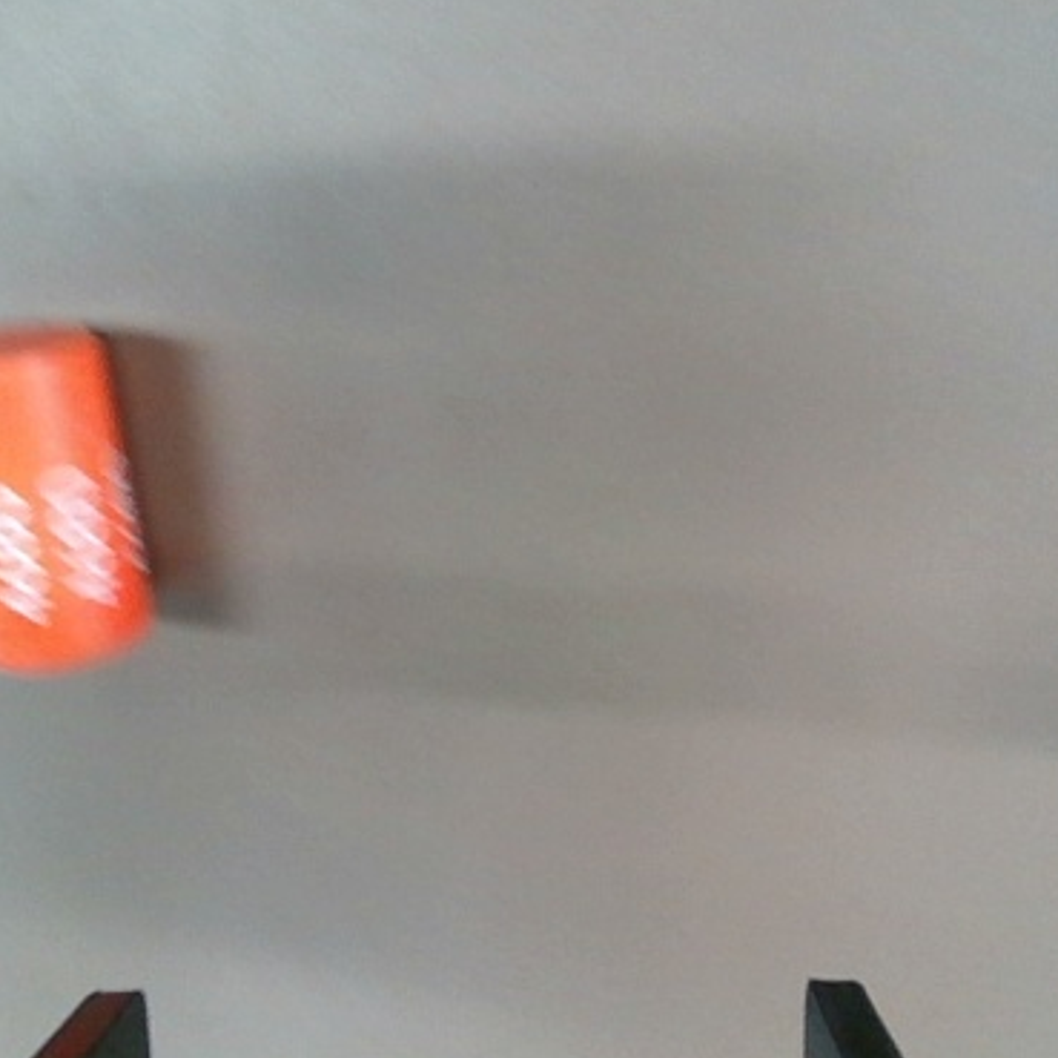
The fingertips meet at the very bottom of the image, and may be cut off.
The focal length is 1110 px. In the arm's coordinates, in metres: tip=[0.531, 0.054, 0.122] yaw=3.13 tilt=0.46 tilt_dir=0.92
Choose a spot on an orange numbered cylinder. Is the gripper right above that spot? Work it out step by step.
Orange numbered cylinder: at (7, 405)
Spot straight below the gripper: (659, 618)
Gap right in the image ≈ -0.150 m
Gap up in the image ≈ 0.056 m
Image right, in the arm's axes = (cos(yaw), sin(yaw)) = (cos(3.13), sin(3.13)) = (-1.000, 0.012)
Image up, in the arm's axes = (-sin(yaw), cos(yaw)) = (-0.012, -1.000)
Move = gap right × image right + gap up × image up = -0.150 × (-1.000, 0.012) + 0.056 × (-0.012, -1.000) = (0.149, -0.058) m
Target = tip + move = (0.531, 0.054) + (0.149, -0.058) = (0.680, -0.004) m
Length of the move = √(0.149² + (-0.058)²) = 0.160 m
Lined up (within 0.02 m)? 0.160 ≥ 0.02, so no
